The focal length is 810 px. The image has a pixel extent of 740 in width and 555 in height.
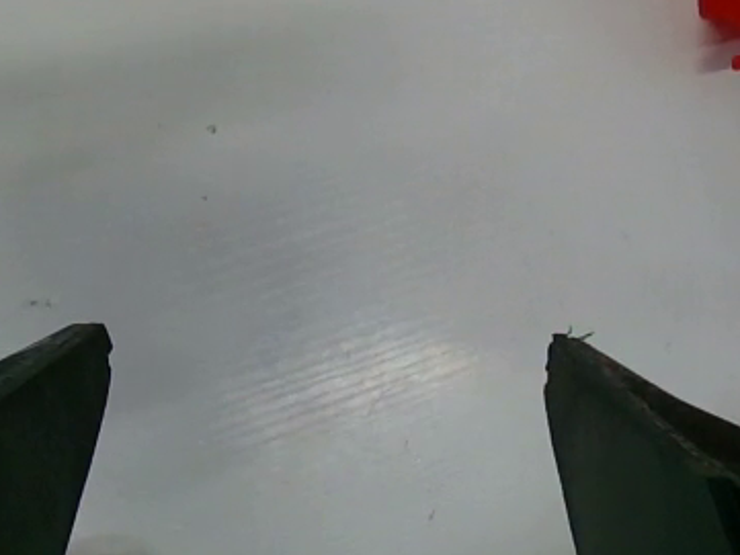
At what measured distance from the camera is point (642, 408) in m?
0.10

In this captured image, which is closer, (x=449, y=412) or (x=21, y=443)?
(x=21, y=443)

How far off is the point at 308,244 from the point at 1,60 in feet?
0.38

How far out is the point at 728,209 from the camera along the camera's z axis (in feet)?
1.30

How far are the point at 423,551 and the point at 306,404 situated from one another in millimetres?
87

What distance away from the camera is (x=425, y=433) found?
0.32 metres

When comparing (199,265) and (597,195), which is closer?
(199,265)

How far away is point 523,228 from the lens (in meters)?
0.33

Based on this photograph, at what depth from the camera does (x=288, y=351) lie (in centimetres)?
28.7

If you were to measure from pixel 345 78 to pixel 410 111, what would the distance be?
30 mm

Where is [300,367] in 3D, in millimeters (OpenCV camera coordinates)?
(-25, 32, 291)

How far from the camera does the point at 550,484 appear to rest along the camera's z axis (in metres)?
0.36

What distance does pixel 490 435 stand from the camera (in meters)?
0.34

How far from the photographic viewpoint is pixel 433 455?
0.33 metres

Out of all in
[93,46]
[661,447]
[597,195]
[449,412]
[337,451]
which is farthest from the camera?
[597,195]

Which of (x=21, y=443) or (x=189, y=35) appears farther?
(x=189, y=35)

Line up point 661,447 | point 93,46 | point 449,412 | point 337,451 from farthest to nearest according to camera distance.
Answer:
point 449,412 > point 337,451 > point 93,46 > point 661,447

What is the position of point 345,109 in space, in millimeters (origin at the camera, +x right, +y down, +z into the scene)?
(-9, -60, 286)

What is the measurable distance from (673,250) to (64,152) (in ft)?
0.90

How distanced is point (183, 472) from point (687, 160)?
0.27m

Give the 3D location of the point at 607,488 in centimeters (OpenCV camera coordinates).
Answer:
(3.3, 2.9, 11.3)

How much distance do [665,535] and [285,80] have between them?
21.4 cm

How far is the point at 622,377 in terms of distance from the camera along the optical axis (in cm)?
11.7
